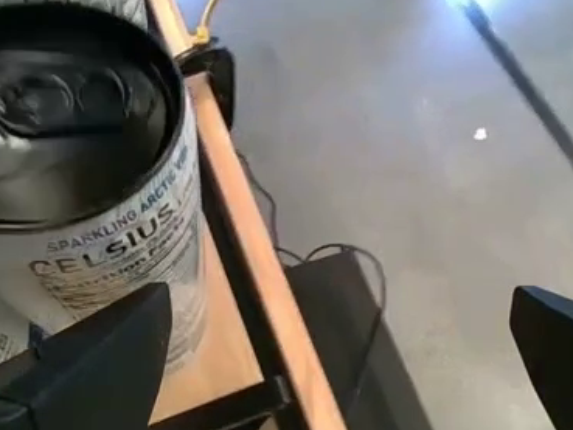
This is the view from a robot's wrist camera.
How much distance separates the camera from pixel (458, 419), in cm? Answer in a sentence.
=> From where the picture was taken, pixel (458, 419) is about 119.9 cm away.
Estimate depth: pixel (337, 187). (in cm) Answer in a sentence.
=> Pixel (337, 187) is at a depth of 146.4 cm.
Length of the straight line joining pixel (434, 213) and pixel (138, 308), in cm? Answer in a sentence.
=> The Euclidean distance from pixel (434, 213) to pixel (138, 308) measures 144.4 cm.
is pixel (334, 187) closer than 300 cm to the camera
=> Yes.
Does the camera see pixel (395, 396) from a shorter distance than pixel (434, 213)?
=> Yes.
How far off is pixel (76, 104) from whoever took this picture, in cm? Answer in a sentence.
=> From where the picture was taken, pixel (76, 104) is about 9.5 cm away.
Please compute the straight-line distance between pixel (395, 396) and pixel (458, 419). (in cm) Answer in a sentence.
=> Measured in 3D, the distance from pixel (395, 396) to pixel (458, 419) is 57.0 cm.
Give the depth of pixel (138, 308) relative to the camera. (in cm) Answer in a sentence.
=> From the viewpoint of this photo, pixel (138, 308) is 9.1 cm away.
